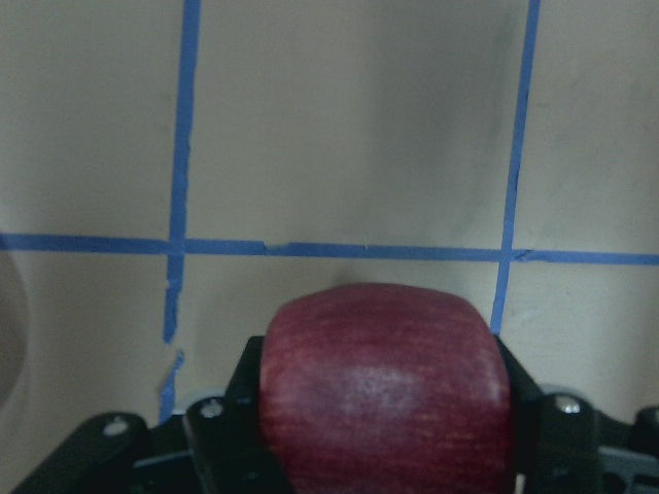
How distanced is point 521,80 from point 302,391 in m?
0.325

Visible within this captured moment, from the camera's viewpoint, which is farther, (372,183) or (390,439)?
(372,183)

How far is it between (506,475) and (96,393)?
0.863 feet

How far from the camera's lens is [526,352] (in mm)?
393

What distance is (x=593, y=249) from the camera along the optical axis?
0.401 meters

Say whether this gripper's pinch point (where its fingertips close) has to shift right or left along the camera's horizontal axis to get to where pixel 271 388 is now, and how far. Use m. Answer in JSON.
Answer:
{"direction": "left", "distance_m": 0.028}

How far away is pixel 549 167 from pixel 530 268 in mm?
80

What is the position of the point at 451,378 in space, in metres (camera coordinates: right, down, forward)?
(0.027, 0.032, 0.114)

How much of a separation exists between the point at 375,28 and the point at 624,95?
22.1 cm

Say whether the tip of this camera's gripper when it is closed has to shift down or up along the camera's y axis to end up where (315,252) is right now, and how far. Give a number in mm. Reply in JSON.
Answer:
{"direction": "up", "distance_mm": 34}

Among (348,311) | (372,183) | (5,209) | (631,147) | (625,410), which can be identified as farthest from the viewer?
(625,410)

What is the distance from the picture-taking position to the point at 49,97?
10.50 inches

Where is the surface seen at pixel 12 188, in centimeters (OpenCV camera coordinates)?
(-18.1, -3.1, 26.7)

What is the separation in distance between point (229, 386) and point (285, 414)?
0.058 feet

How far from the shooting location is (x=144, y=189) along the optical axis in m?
0.288

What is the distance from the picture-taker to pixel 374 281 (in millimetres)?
343

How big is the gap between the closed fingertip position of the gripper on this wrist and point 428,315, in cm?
3.9

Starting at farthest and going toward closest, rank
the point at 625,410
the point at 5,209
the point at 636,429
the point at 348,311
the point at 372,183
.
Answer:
the point at 625,410, the point at 372,183, the point at 5,209, the point at 348,311, the point at 636,429

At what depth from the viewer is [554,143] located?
1.230 feet

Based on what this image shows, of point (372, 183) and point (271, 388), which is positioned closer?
point (271, 388)

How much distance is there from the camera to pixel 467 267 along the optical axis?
0.366 meters

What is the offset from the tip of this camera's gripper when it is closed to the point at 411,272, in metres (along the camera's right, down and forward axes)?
(0.042, -0.019, 0.192)

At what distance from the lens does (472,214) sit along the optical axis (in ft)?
1.182

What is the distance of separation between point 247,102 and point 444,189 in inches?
5.94

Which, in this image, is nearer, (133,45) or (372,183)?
(133,45)

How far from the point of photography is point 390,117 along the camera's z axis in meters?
0.330

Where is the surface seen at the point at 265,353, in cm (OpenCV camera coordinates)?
(-1.9, 2.9, 12.8)
